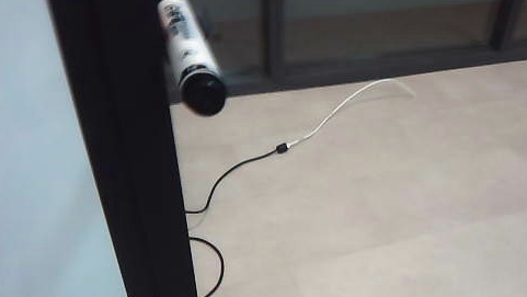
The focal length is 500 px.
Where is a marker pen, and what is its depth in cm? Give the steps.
Pixel: (186, 43)
Edges: (167, 49), (205, 36)
Span in pixels = √((205 − 167)² + (49 − 36)²) = 40 px
Physical span ≈ 1.5 cm
Distance from the camera = focal length × physical span / span in pixels = 500 × 1.5 / 40 = 18.8 cm
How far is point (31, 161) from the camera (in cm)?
21.4
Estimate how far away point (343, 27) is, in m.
1.990
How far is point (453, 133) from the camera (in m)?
1.886
